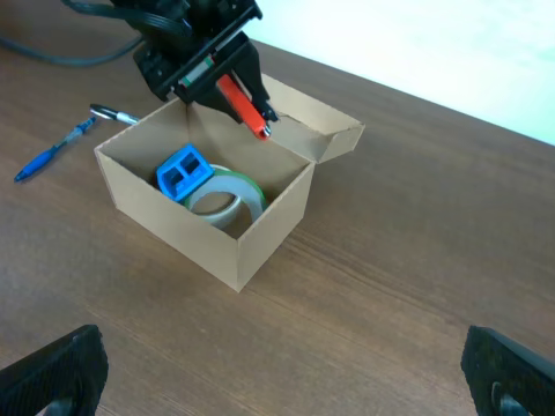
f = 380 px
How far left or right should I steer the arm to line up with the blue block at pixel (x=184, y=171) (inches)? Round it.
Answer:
left by 4
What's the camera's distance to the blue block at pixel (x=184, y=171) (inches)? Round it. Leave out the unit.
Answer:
16
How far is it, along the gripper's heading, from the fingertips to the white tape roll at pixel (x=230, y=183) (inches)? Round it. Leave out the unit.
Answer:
13
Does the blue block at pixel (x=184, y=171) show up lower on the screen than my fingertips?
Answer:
no
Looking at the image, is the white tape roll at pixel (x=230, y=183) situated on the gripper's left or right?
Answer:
left
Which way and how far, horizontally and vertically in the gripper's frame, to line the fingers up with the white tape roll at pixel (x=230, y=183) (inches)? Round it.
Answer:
left by 3, then down by 3
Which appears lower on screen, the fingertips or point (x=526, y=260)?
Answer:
the fingertips
